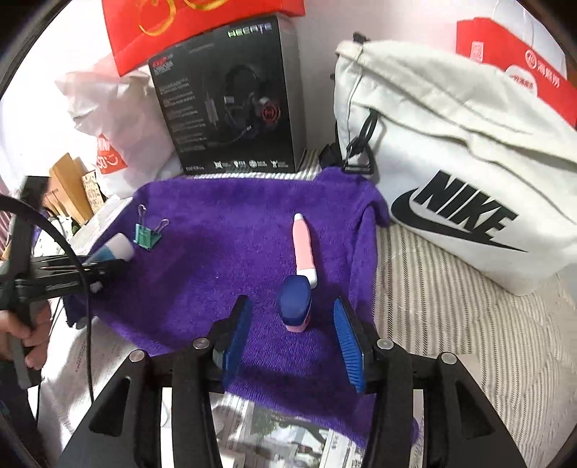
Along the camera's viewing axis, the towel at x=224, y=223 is 25.1 cm out.
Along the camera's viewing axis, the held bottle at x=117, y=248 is 20.3 cm out.
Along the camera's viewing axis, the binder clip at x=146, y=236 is 23.4 cm out.
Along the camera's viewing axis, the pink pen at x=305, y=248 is 20.0 cm out.
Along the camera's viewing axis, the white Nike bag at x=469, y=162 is 12.8 cm out.
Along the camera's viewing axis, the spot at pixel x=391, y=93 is 15.2 cm out.
